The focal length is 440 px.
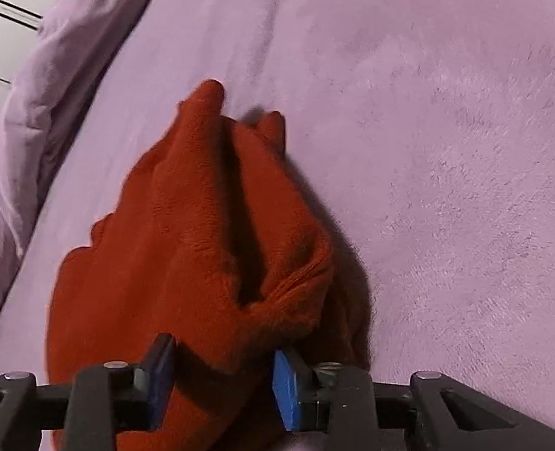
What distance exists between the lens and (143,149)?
425 mm

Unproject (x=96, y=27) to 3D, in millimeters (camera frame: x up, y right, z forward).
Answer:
(352, -306, 690)

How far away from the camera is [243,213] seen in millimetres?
192

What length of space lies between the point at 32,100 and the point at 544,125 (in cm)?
85.7

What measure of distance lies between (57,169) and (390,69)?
2.763 feet

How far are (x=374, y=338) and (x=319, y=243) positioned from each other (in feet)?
0.12

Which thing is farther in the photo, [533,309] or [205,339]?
[205,339]

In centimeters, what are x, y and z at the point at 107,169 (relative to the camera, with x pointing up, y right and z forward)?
(7.0, -20.4, 51.7)

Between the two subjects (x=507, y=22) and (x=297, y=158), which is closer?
(x=507, y=22)

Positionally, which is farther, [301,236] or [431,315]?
[301,236]

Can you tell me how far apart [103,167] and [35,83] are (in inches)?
14.29

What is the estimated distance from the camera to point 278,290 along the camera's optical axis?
140 millimetres

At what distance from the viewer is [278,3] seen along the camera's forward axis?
0.29 m

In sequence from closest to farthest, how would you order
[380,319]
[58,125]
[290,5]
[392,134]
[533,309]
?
[533,309] < [380,319] < [392,134] < [290,5] < [58,125]

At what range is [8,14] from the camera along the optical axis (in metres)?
1.64

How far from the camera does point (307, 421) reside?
9.2cm

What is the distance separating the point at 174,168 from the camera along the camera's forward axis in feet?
0.71

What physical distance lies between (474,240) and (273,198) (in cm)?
8.5

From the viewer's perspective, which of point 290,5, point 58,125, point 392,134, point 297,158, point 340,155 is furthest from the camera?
point 58,125

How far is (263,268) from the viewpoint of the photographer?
15.9cm

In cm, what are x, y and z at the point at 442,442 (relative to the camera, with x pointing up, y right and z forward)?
(-3.5, 2.8, 6.4)

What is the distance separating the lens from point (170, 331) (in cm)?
14.8

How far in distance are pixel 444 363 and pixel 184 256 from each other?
9.9cm
